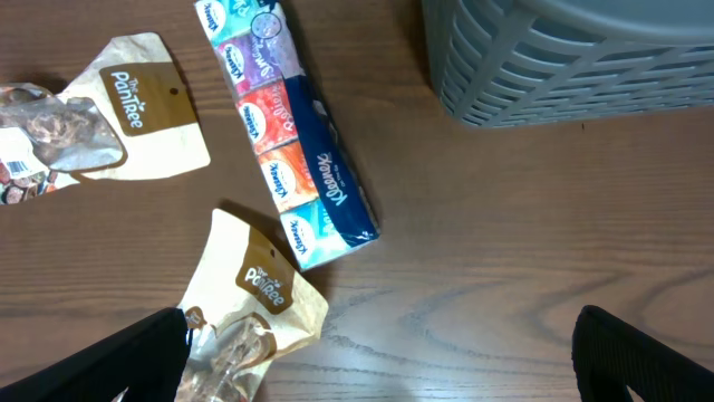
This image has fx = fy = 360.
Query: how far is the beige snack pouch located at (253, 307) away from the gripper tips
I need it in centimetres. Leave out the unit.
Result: 26
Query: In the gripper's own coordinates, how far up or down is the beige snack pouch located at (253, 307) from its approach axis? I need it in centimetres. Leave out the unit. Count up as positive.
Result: -16
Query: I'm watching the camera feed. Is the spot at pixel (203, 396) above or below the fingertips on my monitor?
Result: Below
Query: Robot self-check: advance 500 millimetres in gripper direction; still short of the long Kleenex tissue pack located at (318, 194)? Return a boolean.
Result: False
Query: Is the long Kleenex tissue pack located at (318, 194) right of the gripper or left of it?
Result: left
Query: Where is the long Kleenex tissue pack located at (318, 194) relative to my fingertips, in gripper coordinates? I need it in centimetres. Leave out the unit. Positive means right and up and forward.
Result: (-3, -6, 21)
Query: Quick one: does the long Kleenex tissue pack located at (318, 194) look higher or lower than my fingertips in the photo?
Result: Higher
